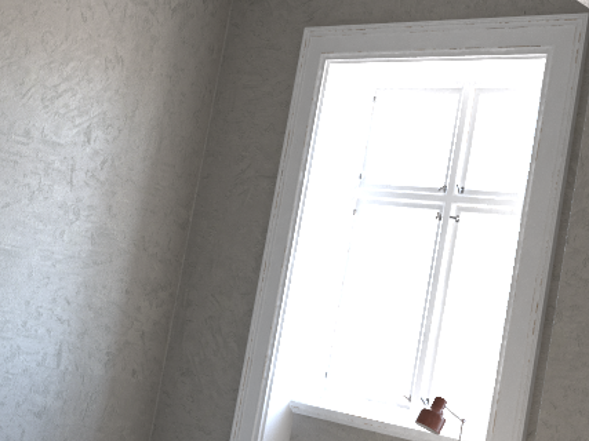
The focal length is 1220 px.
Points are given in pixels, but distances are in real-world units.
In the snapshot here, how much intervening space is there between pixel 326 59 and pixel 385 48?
0.41 meters

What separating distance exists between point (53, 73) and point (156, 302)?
1.51m

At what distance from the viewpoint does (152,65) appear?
6955 millimetres

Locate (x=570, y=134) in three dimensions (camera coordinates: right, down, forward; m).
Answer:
(1.28, -0.40, 5.71)

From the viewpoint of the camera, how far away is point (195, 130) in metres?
7.24

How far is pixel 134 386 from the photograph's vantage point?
277 inches

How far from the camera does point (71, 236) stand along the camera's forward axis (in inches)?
260

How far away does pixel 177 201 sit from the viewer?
23.5 ft

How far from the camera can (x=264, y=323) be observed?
671 centimetres

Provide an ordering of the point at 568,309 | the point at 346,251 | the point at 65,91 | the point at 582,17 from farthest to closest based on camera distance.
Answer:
1. the point at 346,251
2. the point at 65,91
3. the point at 582,17
4. the point at 568,309

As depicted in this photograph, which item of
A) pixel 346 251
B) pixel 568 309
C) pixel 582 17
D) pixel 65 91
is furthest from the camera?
pixel 346 251

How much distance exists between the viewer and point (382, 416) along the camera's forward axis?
6568 mm

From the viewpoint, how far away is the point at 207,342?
6994 millimetres

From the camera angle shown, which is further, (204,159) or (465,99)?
(204,159)

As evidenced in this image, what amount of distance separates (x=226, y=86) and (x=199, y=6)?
0.50 meters

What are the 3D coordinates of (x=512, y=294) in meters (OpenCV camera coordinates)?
(1.02, 0.34, 5.75)

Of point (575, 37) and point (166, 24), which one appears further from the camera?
point (166, 24)

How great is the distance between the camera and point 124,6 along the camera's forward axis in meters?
6.77

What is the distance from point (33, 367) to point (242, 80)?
6.81 feet

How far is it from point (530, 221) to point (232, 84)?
2.26 metres

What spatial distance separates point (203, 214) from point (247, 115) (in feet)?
2.11

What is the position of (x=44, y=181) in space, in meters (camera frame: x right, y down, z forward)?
(-1.33, -0.21, 6.45)

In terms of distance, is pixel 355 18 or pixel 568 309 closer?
pixel 568 309
